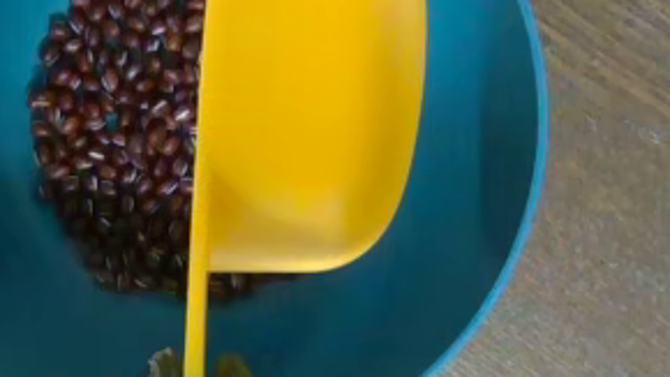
Depth of point <460, 79> from the viewer? Report lengths in inches. Roughly is fine.
approximately 8 in

distance point <659, 114> and point <100, 100>
Report lengths in inches. Roughly is fine.
approximately 8 in

If I drew a straight line from point <172, 292> to point <504, 128>, how long would it be? Report lengths in inches. Roughly is fine.
approximately 5 in

So how far away from us is point <100, 100> in this picture? Report lengths in inches. Roughly is fine.
approximately 9 in

